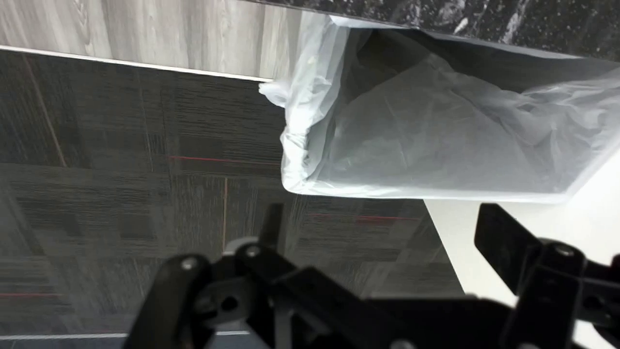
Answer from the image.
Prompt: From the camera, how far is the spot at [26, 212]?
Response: 155.9 cm, roughly.

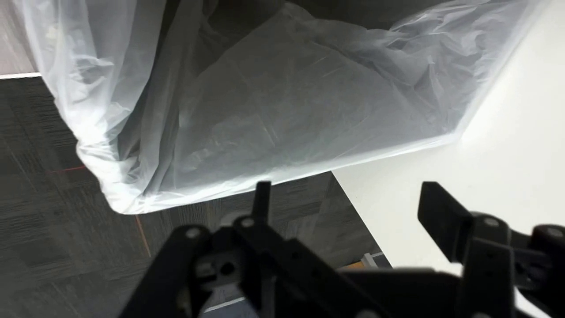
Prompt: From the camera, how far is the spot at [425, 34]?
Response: 43.3 cm, roughly.

